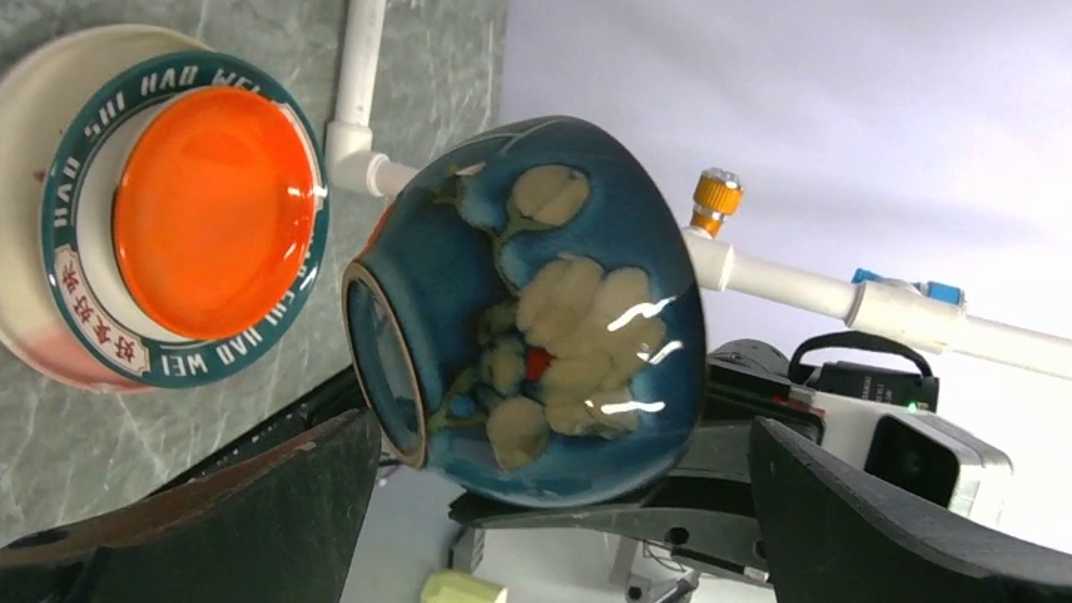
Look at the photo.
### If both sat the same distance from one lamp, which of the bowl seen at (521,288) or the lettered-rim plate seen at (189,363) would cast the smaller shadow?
the bowl

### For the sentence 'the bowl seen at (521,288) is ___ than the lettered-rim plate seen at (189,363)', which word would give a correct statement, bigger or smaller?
smaller

